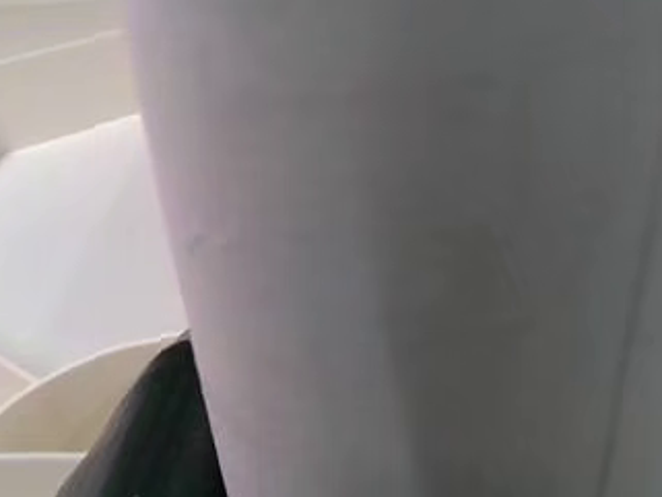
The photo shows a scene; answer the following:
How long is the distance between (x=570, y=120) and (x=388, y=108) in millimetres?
10

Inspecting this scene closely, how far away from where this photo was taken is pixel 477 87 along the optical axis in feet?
0.15

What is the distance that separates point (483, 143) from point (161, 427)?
3.5 cm

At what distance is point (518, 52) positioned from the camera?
45 millimetres

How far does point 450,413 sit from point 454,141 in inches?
0.64

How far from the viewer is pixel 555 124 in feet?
0.15

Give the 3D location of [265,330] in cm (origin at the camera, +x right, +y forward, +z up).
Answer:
(-0.4, 5.2, -0.5)

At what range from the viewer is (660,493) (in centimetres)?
5.5

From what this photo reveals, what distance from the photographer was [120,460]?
0.208ft

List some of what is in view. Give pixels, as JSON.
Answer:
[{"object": "leg", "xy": [483, 178]}]

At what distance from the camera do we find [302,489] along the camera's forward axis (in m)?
0.05

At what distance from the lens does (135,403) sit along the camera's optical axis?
7.0 cm

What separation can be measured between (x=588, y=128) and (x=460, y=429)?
0.02m

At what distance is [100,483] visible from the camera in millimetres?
62

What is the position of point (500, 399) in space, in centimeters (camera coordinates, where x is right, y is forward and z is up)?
(1.0, 5.0, -0.9)
